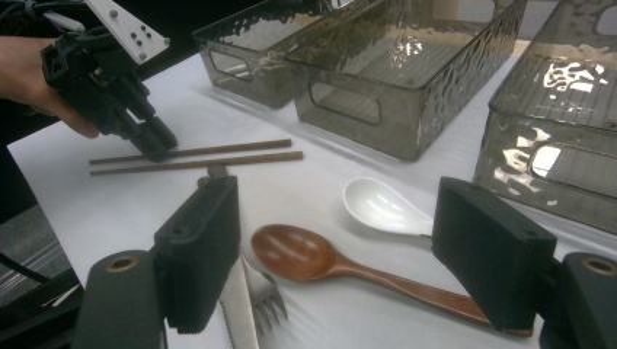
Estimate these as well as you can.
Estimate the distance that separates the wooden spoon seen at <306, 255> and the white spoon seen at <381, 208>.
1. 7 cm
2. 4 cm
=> 1
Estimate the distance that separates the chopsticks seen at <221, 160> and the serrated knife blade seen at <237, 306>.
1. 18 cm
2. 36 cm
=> 1
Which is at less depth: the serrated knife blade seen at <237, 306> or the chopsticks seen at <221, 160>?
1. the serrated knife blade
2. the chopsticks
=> 1
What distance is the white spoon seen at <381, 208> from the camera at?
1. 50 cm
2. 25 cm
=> 2
